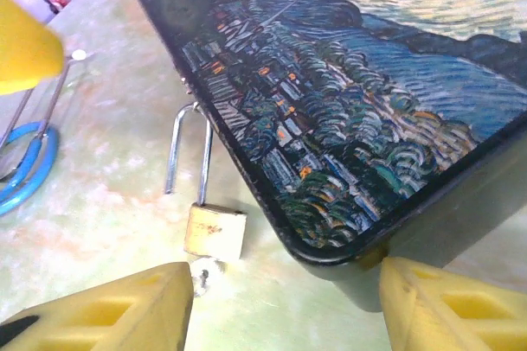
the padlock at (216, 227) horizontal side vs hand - Left.
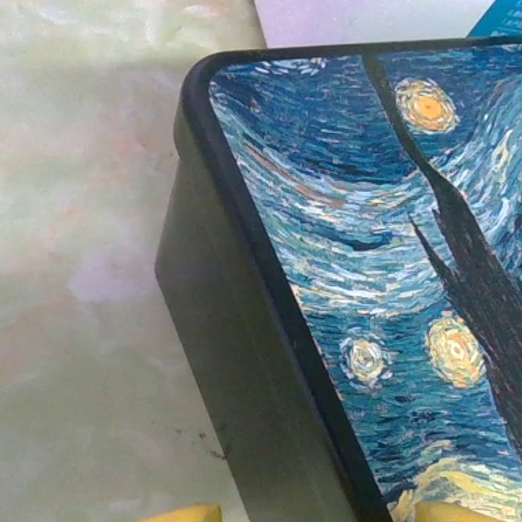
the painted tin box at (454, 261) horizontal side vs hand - Right.
